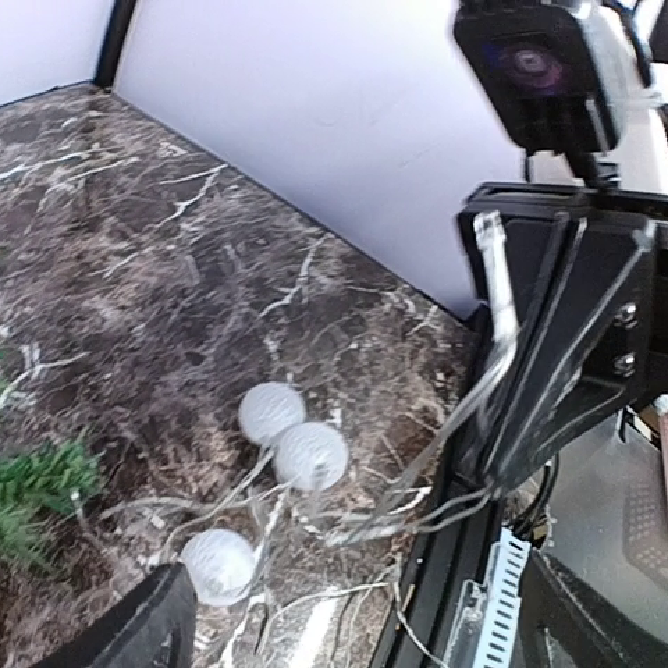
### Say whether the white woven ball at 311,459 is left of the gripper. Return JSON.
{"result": true}

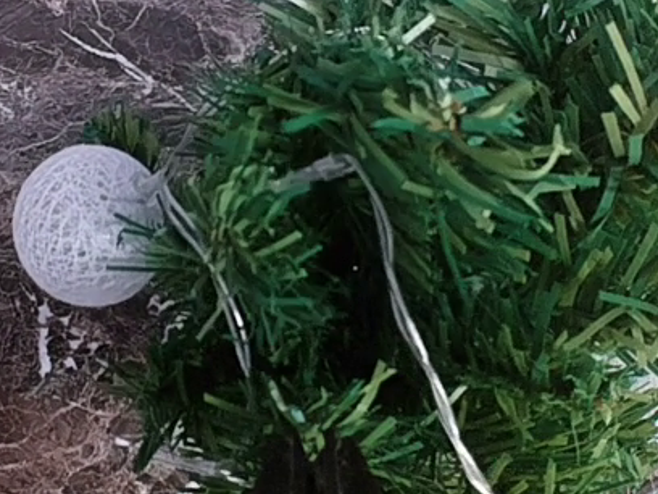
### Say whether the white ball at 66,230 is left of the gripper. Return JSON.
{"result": true}

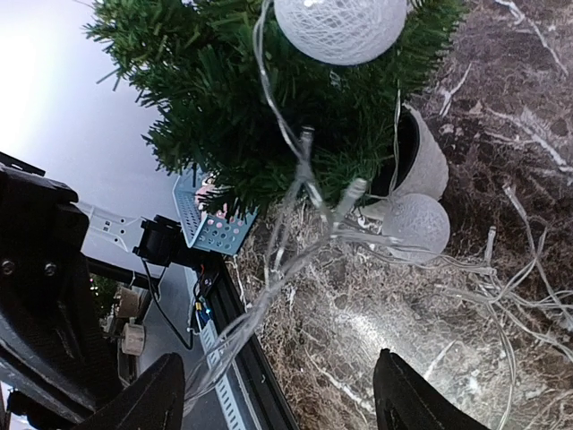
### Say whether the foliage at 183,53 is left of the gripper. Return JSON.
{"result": true}

